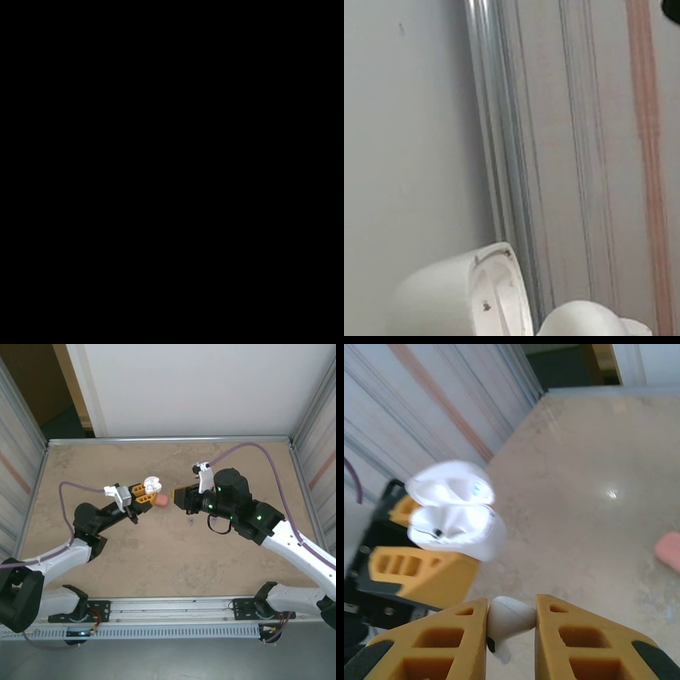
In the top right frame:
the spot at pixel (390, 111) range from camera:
827mm
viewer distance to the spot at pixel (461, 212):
929mm
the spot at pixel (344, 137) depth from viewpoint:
760mm
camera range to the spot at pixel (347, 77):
772mm
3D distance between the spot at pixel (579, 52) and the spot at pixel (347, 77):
321mm
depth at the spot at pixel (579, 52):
826mm
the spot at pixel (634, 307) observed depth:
817mm
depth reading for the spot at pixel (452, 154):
923mm
